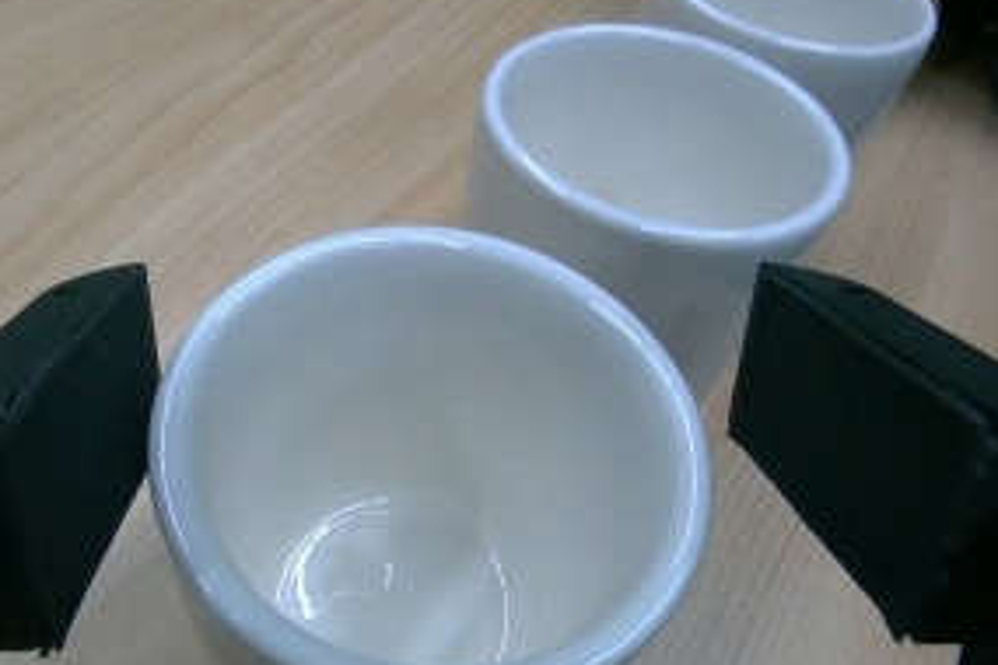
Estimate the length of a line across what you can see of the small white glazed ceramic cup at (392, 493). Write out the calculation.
Actual span ≈ 6.2 cm
Opposite edges: (155, 493), (709, 493)
Span in pixels = 709 - 155 = 554 px
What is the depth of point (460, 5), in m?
0.30
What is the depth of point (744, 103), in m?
0.14
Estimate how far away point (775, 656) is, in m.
0.15
